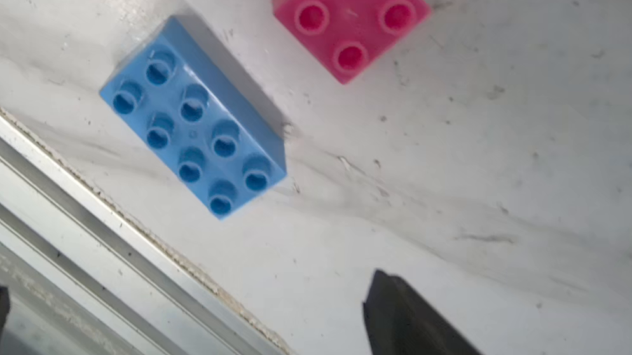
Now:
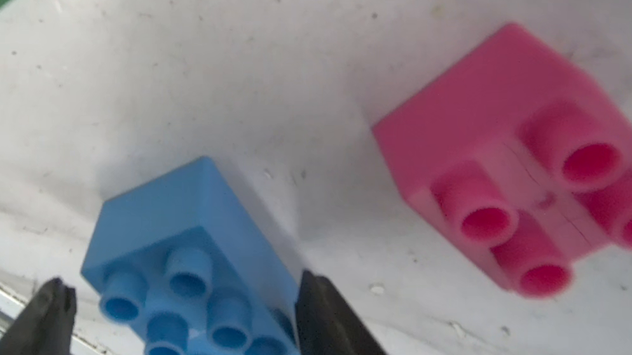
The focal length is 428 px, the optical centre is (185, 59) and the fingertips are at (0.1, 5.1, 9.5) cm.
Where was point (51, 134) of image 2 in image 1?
[72, 4]
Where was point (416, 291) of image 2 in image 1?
[312, 128]
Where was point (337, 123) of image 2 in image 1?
out of view
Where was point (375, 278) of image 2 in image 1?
[285, 118]
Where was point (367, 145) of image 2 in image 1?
[268, 6]
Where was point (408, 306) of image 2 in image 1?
[309, 142]
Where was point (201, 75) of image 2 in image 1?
out of view
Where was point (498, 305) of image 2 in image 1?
[369, 139]
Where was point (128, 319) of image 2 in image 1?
[129, 113]
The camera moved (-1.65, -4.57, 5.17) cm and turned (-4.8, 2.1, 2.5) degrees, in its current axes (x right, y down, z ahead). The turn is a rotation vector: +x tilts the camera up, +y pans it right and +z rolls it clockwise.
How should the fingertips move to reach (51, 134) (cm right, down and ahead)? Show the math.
Same point in image 1: (72, 4)
Lens distortion: small
Without the rotation = (72, 4) rotated by (4.8, -2.1, -2.5) degrees = (50, -28)
Disparity in y = -28 - 134 = -162 px
Pixels from centre = -28 - 59 = -87 px
Depth = (focal length * move down - pixels from centre * move ahead) / disparity = (428 * (-4.57) - (-87) * 5.17) / (-162) = (-1955.96 - (-449.79)) / (-162) = -1506.17 / (-162) = 9.3 cm
Right of the camera = (x - centre x) * depth / focal length = (51 - 185) * 9.3 / 428 = -2.9 cm
Down from the camera = (y - centre y) * depth / focal length = (134 - 59) * 9.3 / 428 = 1.6 cm
From the fingertips = (right, down, depth) - fingertips = (-2.9, 1.6, 9.3) - (0.1, 5.1, 9.5) = (-3.0, -3.5, -0.2) cm
Between the fingers? no
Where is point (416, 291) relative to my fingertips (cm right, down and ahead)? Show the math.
Same point in image 1: (312, 128)
Lens distortion: small
Without the rotation = (312, 128) rotated by (4.8, -2.1, -2.5) degrees = (296, 86)
Disparity in y = 86 - 291 = -205 px
Pixels from centre = 86 - 59 = 27 px
Depth = (focal length * move down - pixels from centre * move ahead) / disparity = (428 * (-4.57) - 27 * 5.17) / (-205) = (-1955.96 - 139.59) / (-205) = -2095.55 / (-205) = 10.2 cm
Right of the camera: about 5.5 cm
Down from the camera: about 5.2 cm
From the fingertips = (right, down, depth) - fingertips = (5.5, 5.2, 10.2) - (0.1, 5.1, 9.5) = (5.4, 0.1, 0.7) cm
Between the fingers? no
